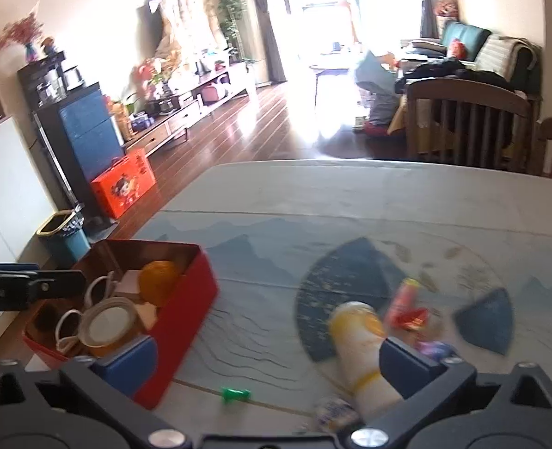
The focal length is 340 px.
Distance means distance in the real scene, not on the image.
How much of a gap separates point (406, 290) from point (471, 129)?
3.279 feet

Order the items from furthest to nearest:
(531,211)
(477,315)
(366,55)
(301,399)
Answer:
(366,55) → (531,211) → (477,315) → (301,399)

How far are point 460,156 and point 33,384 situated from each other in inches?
53.25

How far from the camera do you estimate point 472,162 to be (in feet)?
3.66

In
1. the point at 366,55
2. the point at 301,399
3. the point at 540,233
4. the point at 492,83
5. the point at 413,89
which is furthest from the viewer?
the point at 366,55

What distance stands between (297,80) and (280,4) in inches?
46.79

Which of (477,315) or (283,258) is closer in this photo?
(477,315)

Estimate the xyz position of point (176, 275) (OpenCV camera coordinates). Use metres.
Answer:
(-0.112, 0.056, 0.373)

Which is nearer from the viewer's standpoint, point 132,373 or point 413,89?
point 132,373

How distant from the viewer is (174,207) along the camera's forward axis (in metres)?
0.60

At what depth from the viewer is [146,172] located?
243.2 centimetres

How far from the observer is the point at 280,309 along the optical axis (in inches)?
14.50

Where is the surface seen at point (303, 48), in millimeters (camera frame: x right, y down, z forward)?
(418, -2629, 4652)

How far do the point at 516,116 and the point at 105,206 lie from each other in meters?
2.31

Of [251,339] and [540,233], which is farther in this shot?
[540,233]

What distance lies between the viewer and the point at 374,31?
4121 millimetres

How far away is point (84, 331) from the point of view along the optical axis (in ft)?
1.12

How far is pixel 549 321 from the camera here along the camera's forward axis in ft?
0.91

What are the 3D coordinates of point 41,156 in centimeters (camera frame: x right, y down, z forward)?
(-156.3, -50.2, 190.4)

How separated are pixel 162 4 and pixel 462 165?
3245mm

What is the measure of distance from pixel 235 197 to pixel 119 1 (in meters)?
3.06

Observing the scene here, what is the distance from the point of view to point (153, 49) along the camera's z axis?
9.806ft

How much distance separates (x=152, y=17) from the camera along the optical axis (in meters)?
2.87
